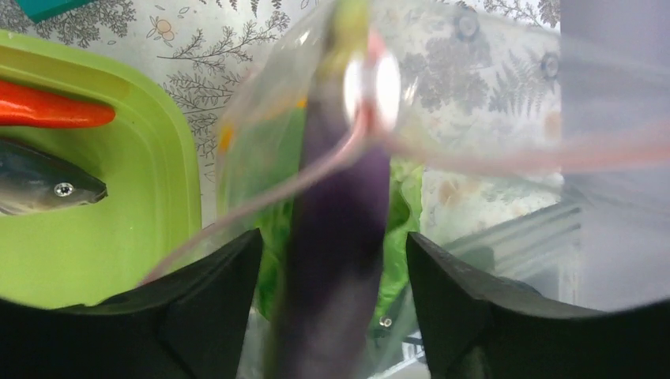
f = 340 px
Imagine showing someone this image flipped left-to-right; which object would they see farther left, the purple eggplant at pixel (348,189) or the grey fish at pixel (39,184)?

the purple eggplant

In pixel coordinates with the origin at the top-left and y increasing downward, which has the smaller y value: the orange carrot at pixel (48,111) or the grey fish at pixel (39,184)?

the orange carrot

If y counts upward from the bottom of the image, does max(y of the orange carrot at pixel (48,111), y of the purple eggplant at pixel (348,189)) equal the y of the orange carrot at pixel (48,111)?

yes

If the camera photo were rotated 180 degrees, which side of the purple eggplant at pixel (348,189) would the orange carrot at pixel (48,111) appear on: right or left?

right

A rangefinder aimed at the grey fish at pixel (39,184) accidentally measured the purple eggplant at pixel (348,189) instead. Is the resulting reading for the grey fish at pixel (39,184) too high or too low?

too low

